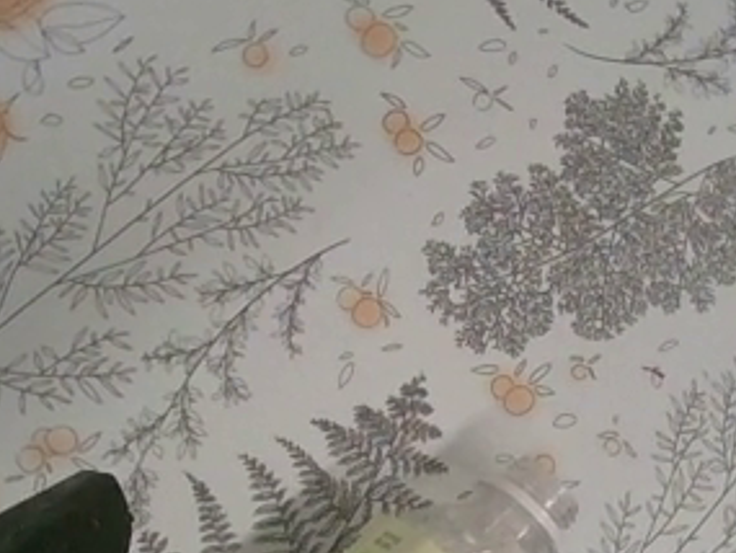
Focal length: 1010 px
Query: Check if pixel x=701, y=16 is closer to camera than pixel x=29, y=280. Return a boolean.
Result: false
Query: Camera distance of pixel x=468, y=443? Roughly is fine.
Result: 338 mm
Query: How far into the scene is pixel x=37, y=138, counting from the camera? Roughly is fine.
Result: 332 mm
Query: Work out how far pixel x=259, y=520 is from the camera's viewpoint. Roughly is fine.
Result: 321 mm
